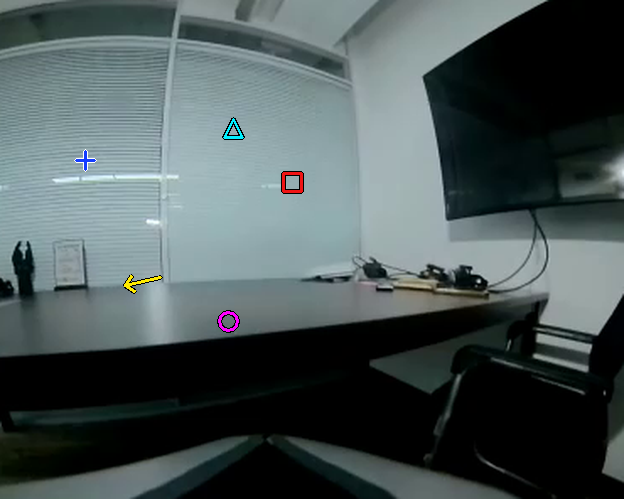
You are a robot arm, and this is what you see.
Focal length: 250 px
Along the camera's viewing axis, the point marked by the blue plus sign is 1.002m out.
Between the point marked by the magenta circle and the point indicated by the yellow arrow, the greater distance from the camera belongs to the point indicated by the yellow arrow.
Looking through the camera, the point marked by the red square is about 1.595m away.
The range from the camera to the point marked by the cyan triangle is 1.429m.
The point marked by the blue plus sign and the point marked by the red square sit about 1.164m from each other.
